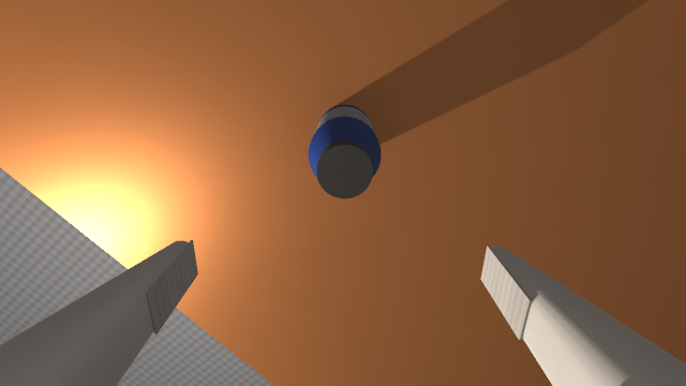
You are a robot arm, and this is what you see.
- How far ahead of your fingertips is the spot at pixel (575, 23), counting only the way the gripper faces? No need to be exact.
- approximately 19 cm
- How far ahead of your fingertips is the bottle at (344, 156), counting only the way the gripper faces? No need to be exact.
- approximately 7 cm
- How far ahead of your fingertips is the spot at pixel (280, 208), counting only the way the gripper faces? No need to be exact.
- approximately 19 cm
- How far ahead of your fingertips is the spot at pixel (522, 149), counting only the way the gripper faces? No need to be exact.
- approximately 19 cm
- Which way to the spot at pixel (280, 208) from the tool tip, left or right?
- left
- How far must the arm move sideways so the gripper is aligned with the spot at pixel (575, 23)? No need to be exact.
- 18 cm to the right
